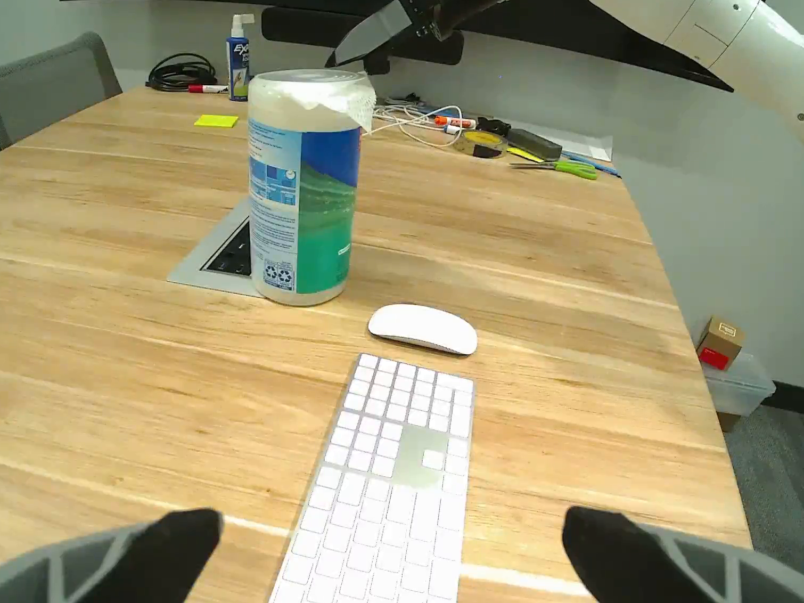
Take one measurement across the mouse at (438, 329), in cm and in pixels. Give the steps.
Actual span ≈ 11.1 cm
Edge pixels: (372, 315), (476, 337)
Span in pixels = √((476 - 372)² + (337 - 315)²) = 106 px
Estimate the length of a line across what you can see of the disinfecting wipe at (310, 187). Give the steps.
Actual span ≈ 10.1 cm
Edge pixels: (249, 187), (356, 187)
Span in pixels = 356 - 249 = 107 px
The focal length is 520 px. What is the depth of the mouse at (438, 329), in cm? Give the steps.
Depth = focal length × actual span / span in pixels = 520 × 11.1 / 106 = 54.5 cm
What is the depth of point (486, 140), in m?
1.047
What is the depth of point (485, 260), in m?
0.688
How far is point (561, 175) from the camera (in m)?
1.012
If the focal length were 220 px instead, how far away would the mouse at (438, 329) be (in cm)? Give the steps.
Depth = focal length × actual span / span in pixels = 220 × 11.1 / 106 = 23.0 cm
